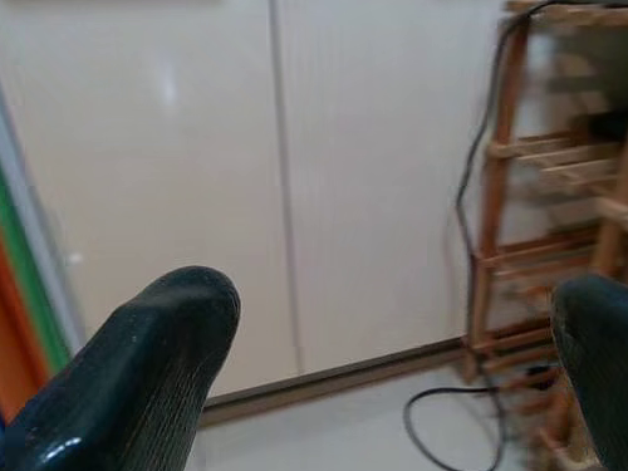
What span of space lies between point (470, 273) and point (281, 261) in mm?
333

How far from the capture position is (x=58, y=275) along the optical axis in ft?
2.154

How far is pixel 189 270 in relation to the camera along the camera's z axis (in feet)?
0.321

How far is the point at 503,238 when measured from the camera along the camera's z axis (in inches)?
32.63

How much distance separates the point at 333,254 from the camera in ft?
2.556

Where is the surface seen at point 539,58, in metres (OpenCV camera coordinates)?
(0.313, -0.245, 0.687)

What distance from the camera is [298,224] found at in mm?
739

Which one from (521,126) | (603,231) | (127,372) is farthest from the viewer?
(521,126)

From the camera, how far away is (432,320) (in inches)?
35.19

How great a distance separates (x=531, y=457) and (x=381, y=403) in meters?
0.247

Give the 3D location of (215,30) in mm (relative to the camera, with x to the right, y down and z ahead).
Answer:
(-110, -232, 590)

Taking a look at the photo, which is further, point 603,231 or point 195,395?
point 603,231

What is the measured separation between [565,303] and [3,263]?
0.632 m

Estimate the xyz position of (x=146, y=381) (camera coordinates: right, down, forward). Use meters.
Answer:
(-0.021, 0.019, 0.066)

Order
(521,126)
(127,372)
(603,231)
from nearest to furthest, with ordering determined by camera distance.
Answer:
(127,372) → (603,231) → (521,126)

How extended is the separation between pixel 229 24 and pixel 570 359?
0.582 meters

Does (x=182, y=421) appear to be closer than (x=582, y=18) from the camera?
Yes

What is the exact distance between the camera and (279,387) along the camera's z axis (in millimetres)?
872

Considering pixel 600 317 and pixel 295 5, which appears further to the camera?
pixel 295 5

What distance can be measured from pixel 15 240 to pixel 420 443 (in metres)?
0.621

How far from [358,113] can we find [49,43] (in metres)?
0.359

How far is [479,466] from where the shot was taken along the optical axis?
0.751 meters

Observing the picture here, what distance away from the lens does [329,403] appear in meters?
0.825
